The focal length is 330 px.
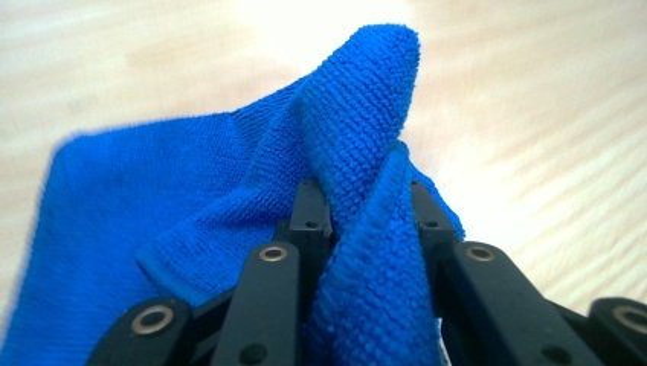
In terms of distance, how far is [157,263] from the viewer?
10.4cm

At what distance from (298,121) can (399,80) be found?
1.58 inches

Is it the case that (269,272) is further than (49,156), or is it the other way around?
(49,156)

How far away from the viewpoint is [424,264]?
0.252 feet

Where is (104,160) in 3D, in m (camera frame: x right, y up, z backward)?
(-0.094, 0.009, -0.142)

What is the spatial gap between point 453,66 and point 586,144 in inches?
3.21

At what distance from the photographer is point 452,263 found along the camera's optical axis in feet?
0.229

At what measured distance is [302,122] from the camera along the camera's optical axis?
0.114 metres

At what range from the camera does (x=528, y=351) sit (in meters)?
0.046

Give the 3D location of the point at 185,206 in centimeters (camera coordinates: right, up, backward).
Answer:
(-5.3, -1.0, -12.8)

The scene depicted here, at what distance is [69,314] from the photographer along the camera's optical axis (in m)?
0.095

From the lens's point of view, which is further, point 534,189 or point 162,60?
point 162,60

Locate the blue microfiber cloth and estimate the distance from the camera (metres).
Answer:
(183, 200), 0.131 metres

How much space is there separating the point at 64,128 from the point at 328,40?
153 mm

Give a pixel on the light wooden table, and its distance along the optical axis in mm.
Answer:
[551,115], 179 mm

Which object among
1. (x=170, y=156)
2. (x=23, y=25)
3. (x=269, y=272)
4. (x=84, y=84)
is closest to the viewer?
(x=269, y=272)

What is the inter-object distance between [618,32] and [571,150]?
0.419ft

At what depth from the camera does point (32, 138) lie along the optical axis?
0.158 m

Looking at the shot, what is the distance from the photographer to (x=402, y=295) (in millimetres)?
68
